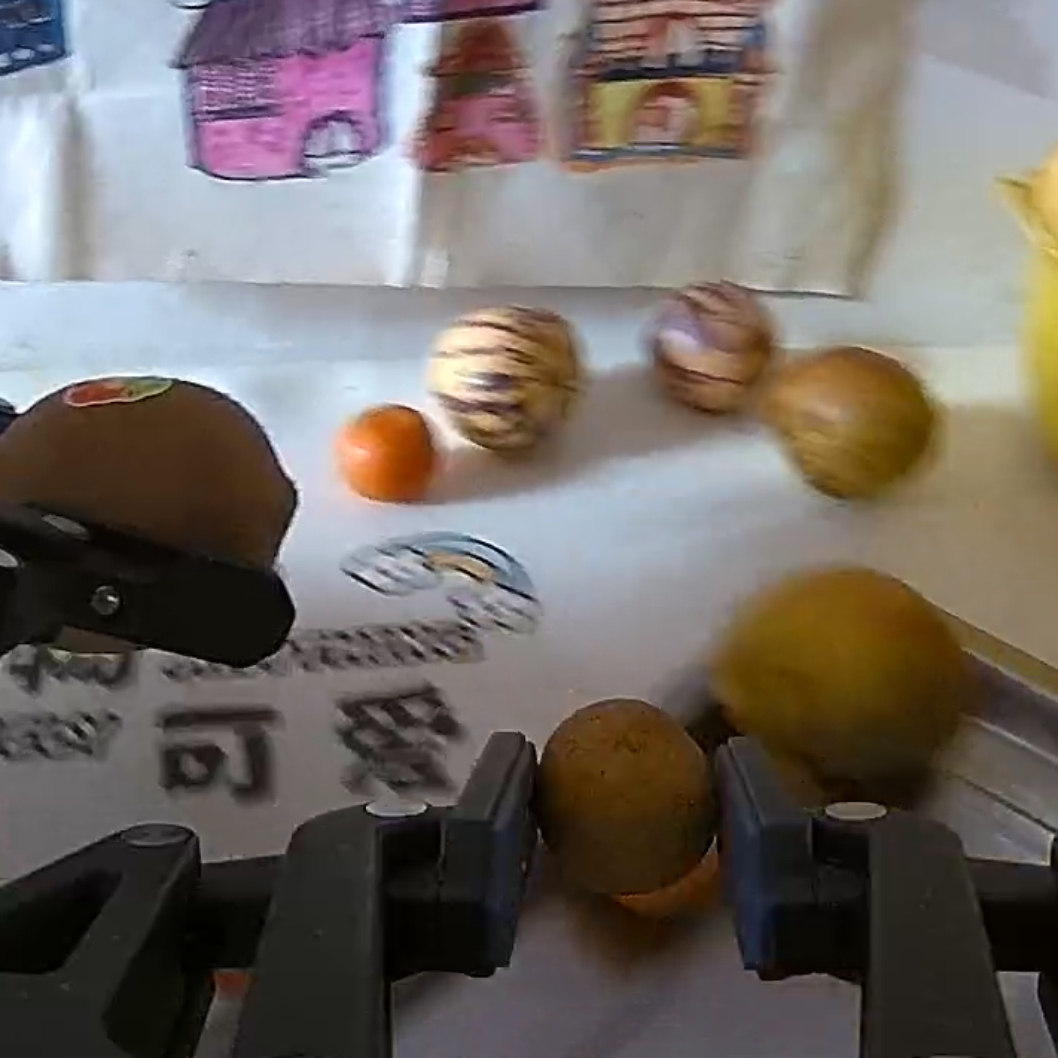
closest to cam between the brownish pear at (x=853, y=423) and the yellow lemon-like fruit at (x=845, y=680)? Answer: The closer one is the yellow lemon-like fruit.
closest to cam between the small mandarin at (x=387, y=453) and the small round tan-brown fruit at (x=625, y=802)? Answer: The closer one is the small round tan-brown fruit.
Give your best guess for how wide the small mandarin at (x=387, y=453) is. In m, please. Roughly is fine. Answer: The small mandarin at (x=387, y=453): about 0.03 m.
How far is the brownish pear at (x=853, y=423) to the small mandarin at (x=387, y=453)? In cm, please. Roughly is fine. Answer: Around 15 cm, point to point.
